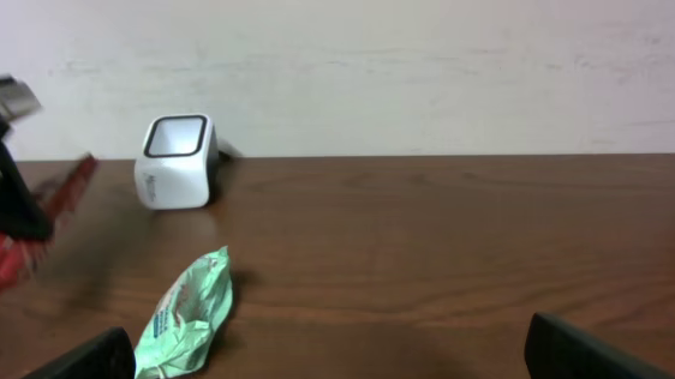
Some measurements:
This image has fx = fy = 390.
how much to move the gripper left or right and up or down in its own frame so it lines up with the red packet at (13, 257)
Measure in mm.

left: 226 millimetres, down: 75 millimetres

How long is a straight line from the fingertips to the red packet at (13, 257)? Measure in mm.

293 millimetres

